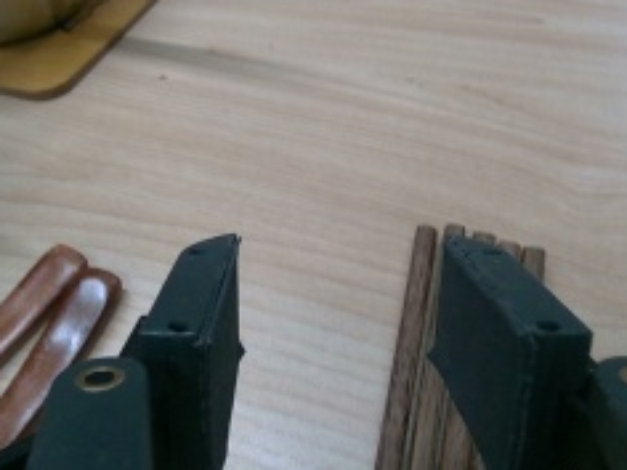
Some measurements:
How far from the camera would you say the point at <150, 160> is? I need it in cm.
~22.2 centimetres
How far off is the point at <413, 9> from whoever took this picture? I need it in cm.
~27.8 centimetres
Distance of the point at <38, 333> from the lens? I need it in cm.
~17.4 centimetres
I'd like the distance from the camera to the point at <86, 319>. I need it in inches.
~6.7 inches
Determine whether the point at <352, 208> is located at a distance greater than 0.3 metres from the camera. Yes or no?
No
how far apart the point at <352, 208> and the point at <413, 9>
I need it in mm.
~130 millimetres
